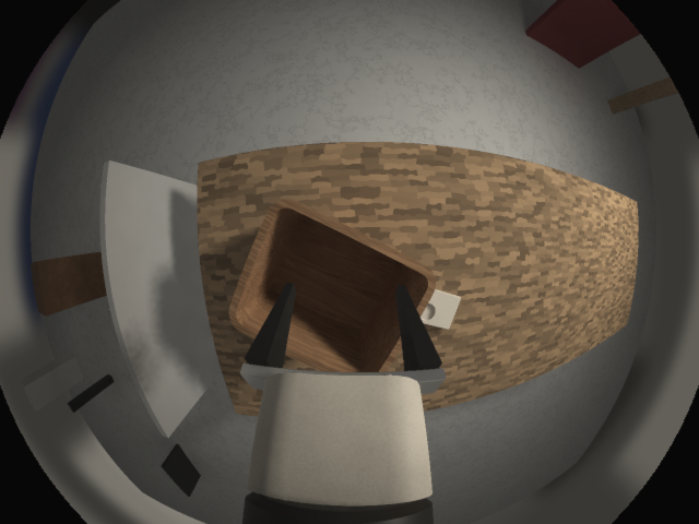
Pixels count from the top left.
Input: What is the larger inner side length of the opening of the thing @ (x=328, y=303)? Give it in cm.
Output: 15.8
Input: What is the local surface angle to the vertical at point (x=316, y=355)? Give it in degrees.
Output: 1
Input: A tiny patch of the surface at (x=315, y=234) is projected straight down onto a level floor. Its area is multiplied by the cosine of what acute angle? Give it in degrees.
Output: 0
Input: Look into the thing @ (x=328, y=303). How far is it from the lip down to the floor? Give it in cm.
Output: 13.4
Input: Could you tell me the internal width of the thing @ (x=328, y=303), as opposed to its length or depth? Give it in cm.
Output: 12.5
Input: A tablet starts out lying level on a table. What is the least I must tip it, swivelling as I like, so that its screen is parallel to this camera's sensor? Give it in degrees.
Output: 7
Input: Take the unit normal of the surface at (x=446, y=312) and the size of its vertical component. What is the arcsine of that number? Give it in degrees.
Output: 90
